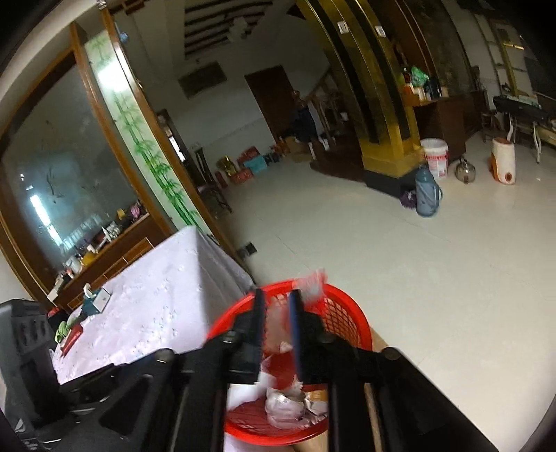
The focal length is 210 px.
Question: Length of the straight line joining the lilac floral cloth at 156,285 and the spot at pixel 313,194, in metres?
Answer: 2.088 metres.

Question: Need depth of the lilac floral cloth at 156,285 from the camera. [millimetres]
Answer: 520 millimetres.

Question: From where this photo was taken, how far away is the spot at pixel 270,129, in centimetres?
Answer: 435.3 centimetres.

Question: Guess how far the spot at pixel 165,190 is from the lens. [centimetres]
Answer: 119.7 centimetres.

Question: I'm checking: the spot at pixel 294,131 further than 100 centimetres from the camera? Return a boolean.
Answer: True

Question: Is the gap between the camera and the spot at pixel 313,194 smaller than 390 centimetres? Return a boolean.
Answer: True

